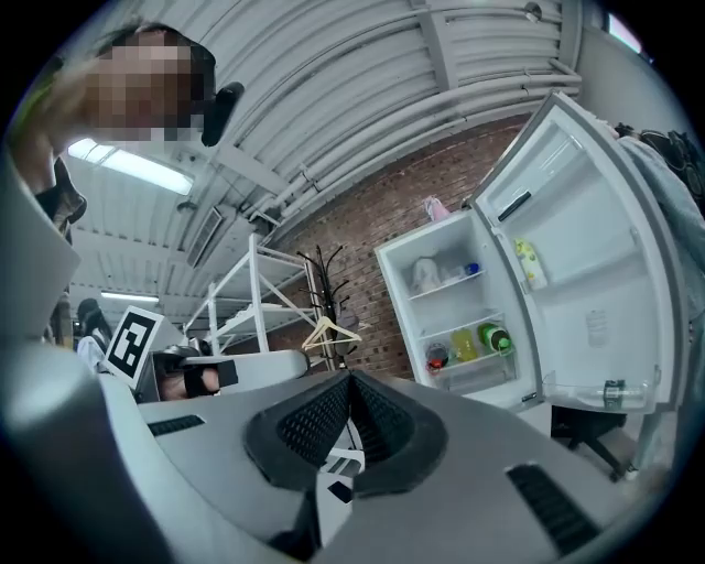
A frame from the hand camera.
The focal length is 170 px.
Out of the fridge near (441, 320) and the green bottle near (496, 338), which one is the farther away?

The fridge.

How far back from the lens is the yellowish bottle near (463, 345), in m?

0.68 m.

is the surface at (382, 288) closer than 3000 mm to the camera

Yes.

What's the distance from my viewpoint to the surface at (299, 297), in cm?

170 cm.

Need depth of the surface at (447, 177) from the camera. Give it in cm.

115 cm.

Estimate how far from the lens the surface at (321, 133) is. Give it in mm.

1267 mm.

